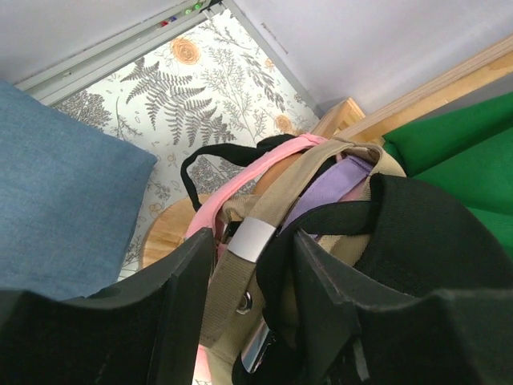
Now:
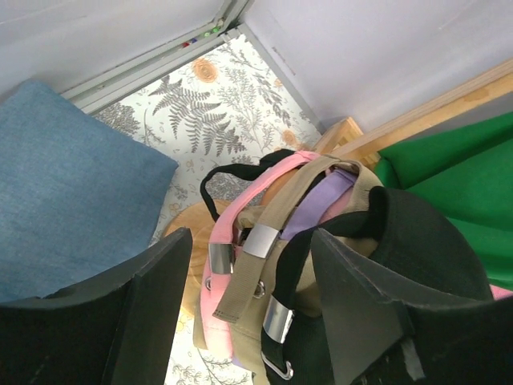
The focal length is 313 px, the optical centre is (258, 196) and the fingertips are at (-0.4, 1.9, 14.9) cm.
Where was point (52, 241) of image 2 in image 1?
[6, 257]
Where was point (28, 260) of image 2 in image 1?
out of view
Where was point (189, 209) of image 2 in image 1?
[172, 209]
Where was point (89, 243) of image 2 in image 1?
[53, 256]
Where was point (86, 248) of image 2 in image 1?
[50, 262]
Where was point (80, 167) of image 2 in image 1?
[37, 167]
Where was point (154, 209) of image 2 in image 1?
[130, 212]
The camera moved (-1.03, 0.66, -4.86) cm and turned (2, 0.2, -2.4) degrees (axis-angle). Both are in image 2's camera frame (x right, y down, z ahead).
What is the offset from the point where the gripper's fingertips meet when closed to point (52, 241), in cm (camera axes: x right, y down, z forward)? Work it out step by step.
Match in image 1: (6, 257)
Lens distortion: small
With the camera's turn undone = (6, 257) rotated by (-2, -0.2, 2.4) degrees = (0, 258)
Parallax in x = 0 - 52 = -52 px
Pixels from centre = 0 - 258 = -258 px
Depth = (focal length · move right - pixels from centre · move ahead) / parallax = (313 · (-1.03) - (-258) · (-4.86)) / (-52) = (-322.39 - 1253.88) / (-52) = -1576.27 / (-52) = 30.3 cm
Right of the camera ≈ -20.3 cm
Down from the camera ≈ 4.4 cm
From the fingertips = (right, down, depth) - fingertips = (-20.3, 4.4, 30.3) - (-0.4, 1.9, 14.9) = (-19.9, 2.5, 15.4) cm
Between the fingers? no
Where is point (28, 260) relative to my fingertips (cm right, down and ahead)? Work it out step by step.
Match in image 1: out of view, so can't triangulate
Depth ≈ 29.0 cm
Right of the camera ≈ -21.7 cm
Down from the camera ≈ 6.0 cm
From the fingertips = (right, down, depth) - fingertips = (-21.7, 6.0, 29.0) - (-0.4, 1.9, 14.9) = (-21.3, 4.1, 14.1) cm
Between the fingers? no
